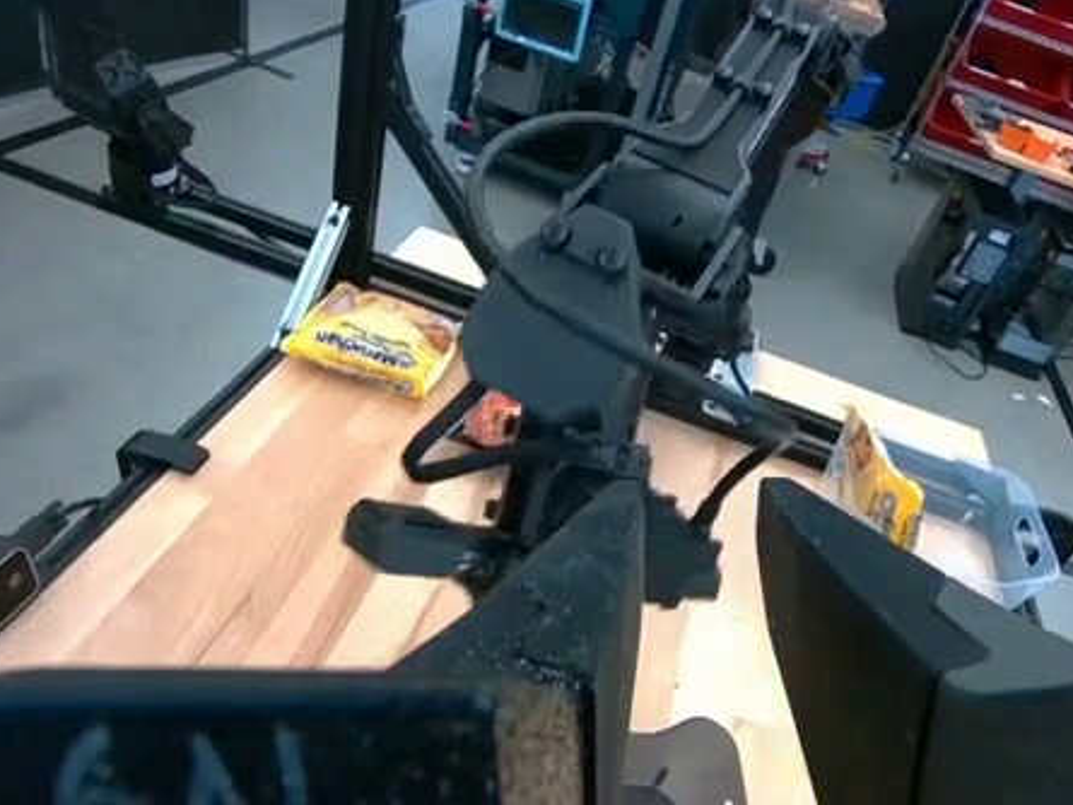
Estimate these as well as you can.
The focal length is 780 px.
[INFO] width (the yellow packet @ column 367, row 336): 0.14 metres
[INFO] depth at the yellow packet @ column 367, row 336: 0.73 metres
